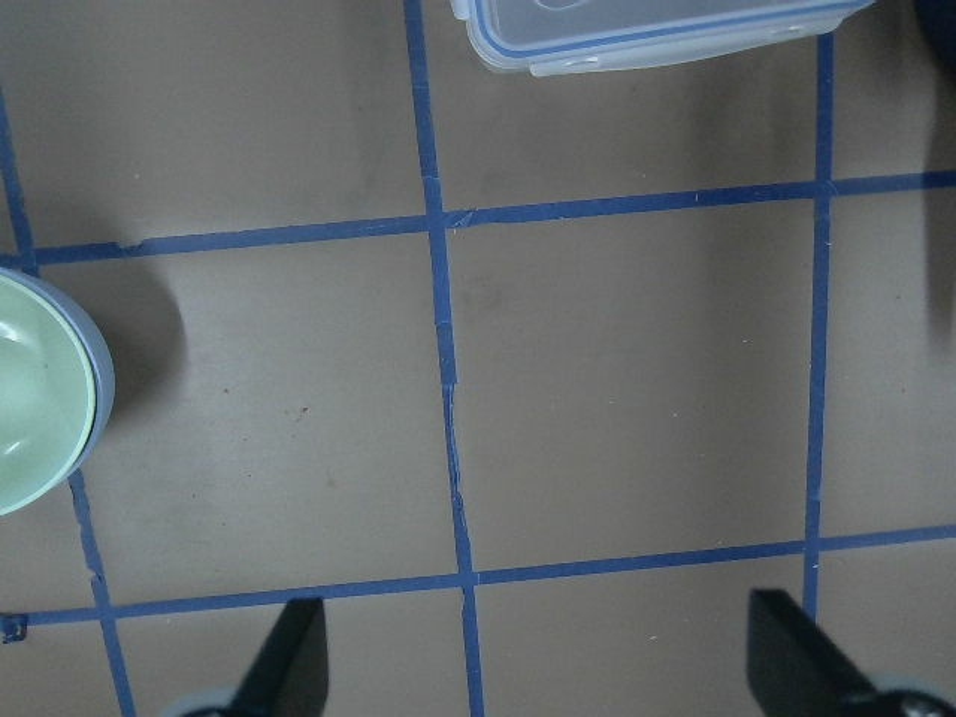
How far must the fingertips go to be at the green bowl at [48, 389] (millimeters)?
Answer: That's about 385 millimeters.
